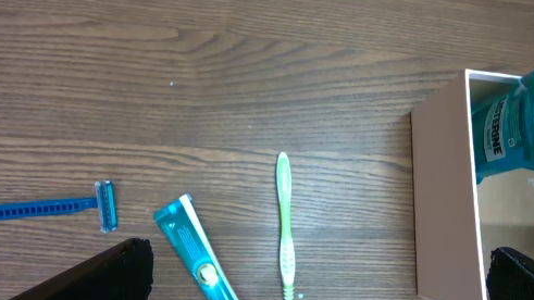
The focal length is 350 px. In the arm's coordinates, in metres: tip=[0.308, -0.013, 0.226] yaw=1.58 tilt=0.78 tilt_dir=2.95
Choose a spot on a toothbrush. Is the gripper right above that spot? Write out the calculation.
Toothbrush: at (287, 257)
Where the gripper would land: (265, 248)
Error right in the image ~ 0.019 m
Error up in the image ~ -0.007 m
Image right, in the arm's axes = (cos(yaw), sin(yaw)) = (cos(1.58), sin(1.58)) = (-0.009, 1.000)
Image up, in the arm's axes = (-sin(yaw), cos(yaw)) = (-1.000, -0.009)
Move = error right * image right + error up * image up = 0.019 * (-0.009, 1.000) + (-0.007) * (-1.000, -0.009) = (0.007, 0.019) m
Goal = tip + move = (0.308, -0.013) + (0.007, 0.019) = (0.315, 0.006) m
Distance to move = sqrt(0.007**2 + 0.019**2) = 0.02025 m
Lined up (within 0.02 m)? 0.02025 >= 0.02, so no
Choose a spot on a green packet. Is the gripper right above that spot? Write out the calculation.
Green packet: at (176, 219)
Where the gripper would land: (265, 248)
Error right in the image ~ -0.077 m
Error up in the image ~ 0.023 m
Image right, in the arm's axes = (cos(yaw), sin(yaw)) = (cos(1.58), sin(1.58)) = (-0.009, 1.000)
Image up, in the arm's axes = (-sin(yaw), cos(yaw)) = (-1.000, -0.009)
Move = error right * image right + error up * image up = -0.077 * (-0.009, 1.000) + 0.023 * (-1.000, -0.009) = (-0.022, -0.077) m
Goal = tip + move = (0.308, -0.013) + (-0.022, -0.077) = (0.286, -0.090) m
Distance to move = sqrt((-0.022)**2 + (-0.077)**2) = 0.080 m
Lined up (within 0.02 m)? 0.080 >= 0.02, so no
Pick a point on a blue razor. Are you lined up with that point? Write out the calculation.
Blue razor: at (58, 205)
Where the gripper would land: (265, 248)
Error right in the image ~ -0.174 m
Error up in the image ~ 0.032 m
Image right, in the arm's axes = (cos(yaw), sin(yaw)) = (cos(1.58), sin(1.58)) = (-0.009, 1.000)
Image up, in the arm's axes = (-sin(yaw), cos(yaw)) = (-1.000, -0.009)
Move = error right * image right + error up * image up = -0.174 * (-0.009, 1.000) + 0.032 * (-1.000, -0.009) = (-0.030, -0.174) m
Goal = tip + move = (0.308, -0.013) + (-0.030, -0.174) = (0.278, -0.187) m
Distance to move = sqrt((-0.030)**2 + (-0.174)**2) = 0.177 m
Lined up (within 0.02 m)? 0.177 >= 0.02, so no
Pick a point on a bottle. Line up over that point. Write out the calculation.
Bottle: at (526, 123)
Where the gripper would land: (265, 248)
Error right in the image ~ 0.176 m
Error up in the image ~ 0.089 m
Image right, in the arm's axes = (cos(yaw), sin(yaw)) = (cos(1.58), sin(1.58)) = (-0.009, 1.000)
Image up, in the arm's axes = (-sin(yaw), cos(yaw)) = (-1.000, -0.009)
Move = error right * image right + error up * image up = 0.176 * (-0.009, 1.000) + 0.089 * (-1.000, -0.009) = (-0.091, 0.175) m
Goal = tip + move = (0.308, -0.013) + (-0.091, 0.175) = (0.217, 0.162) m
Distance to move = sqrt((-0.091)**2 + 0.175**2) = 0.197 m
Lined up before moving (within 0.02 m)? 0.197 >= 0.02, so no
